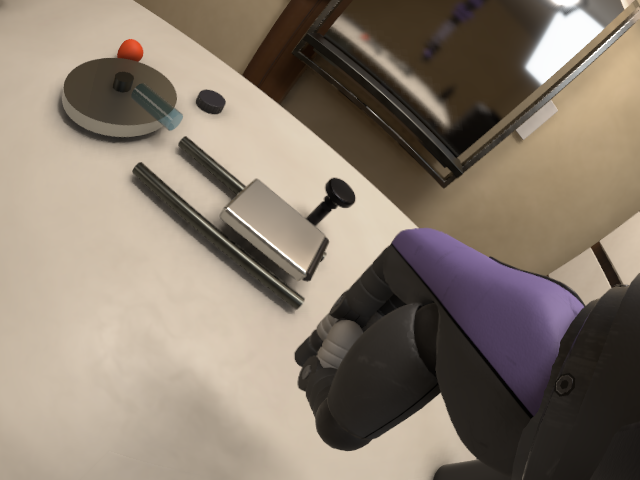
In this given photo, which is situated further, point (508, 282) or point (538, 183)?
point (538, 183)

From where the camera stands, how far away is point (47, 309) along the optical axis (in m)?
0.201

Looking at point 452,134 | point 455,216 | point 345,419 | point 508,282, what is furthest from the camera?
point 455,216

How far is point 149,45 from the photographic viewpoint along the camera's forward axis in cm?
49.1

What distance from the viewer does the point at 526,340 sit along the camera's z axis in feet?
0.162

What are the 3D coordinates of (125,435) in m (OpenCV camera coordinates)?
(-0.164, 0.165, 0.191)

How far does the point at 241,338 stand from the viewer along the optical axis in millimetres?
315

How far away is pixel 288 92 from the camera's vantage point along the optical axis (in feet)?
5.374

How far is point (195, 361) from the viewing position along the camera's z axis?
27.1 centimetres

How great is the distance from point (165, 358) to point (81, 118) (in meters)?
0.309

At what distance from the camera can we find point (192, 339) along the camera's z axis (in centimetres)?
28.1

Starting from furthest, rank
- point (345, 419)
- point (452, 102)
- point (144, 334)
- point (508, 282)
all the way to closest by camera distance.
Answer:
point (452, 102)
point (144, 334)
point (345, 419)
point (508, 282)

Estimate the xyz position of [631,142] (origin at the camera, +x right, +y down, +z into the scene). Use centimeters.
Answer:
(179.9, -56.3, 109.4)

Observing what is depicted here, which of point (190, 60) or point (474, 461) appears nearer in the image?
point (474, 461)

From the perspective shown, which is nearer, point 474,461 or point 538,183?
point 474,461

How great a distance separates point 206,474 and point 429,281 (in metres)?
0.269

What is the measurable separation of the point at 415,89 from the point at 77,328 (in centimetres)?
146.7

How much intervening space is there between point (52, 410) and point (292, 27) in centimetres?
171.0

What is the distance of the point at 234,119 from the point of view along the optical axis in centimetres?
51.9

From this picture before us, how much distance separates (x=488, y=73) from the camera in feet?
3.650

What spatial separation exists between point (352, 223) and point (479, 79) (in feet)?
3.663

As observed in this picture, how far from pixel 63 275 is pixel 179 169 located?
21.2 cm

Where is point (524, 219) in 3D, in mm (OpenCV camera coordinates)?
(1261, -126, 1639)
